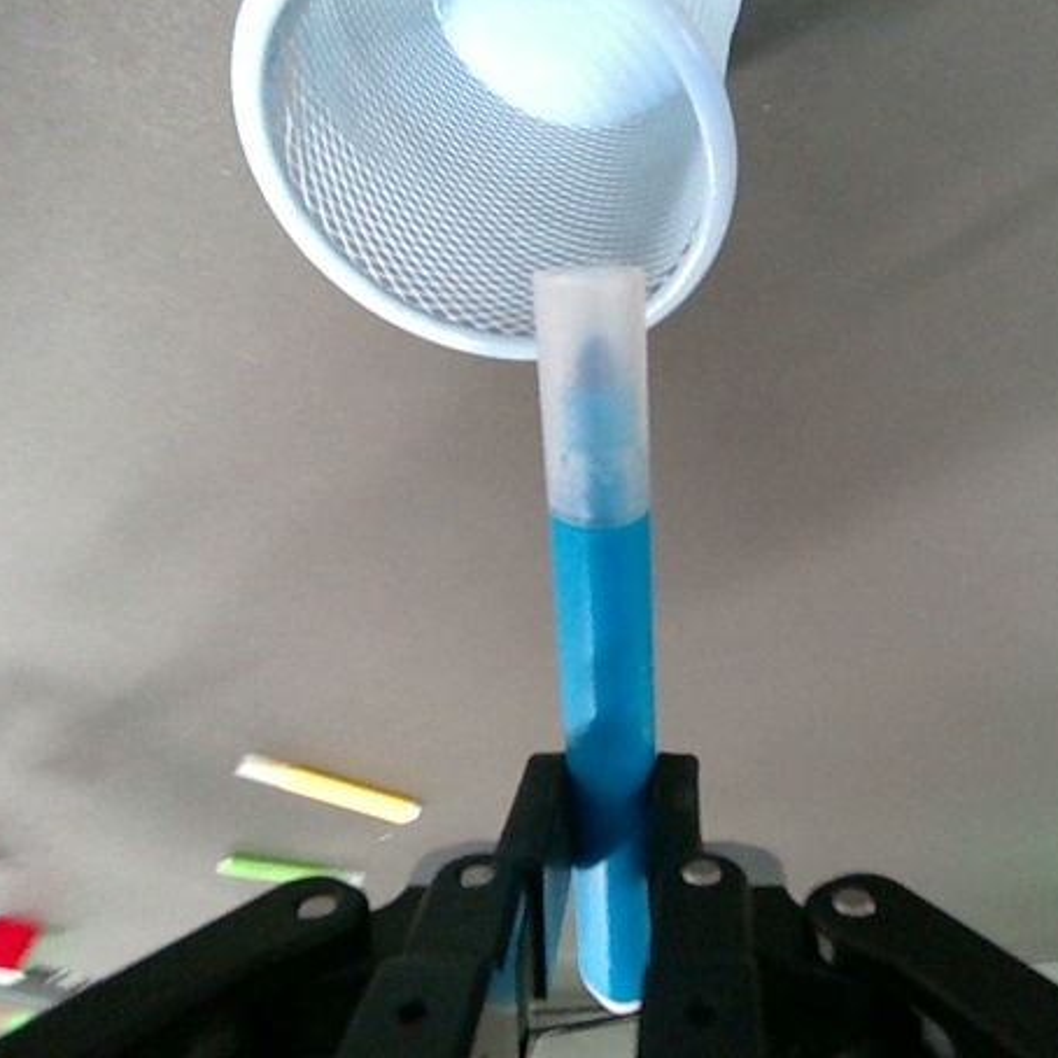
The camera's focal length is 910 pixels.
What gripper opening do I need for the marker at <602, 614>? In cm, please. 1.5 centimeters
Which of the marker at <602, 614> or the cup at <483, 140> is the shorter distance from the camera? the marker
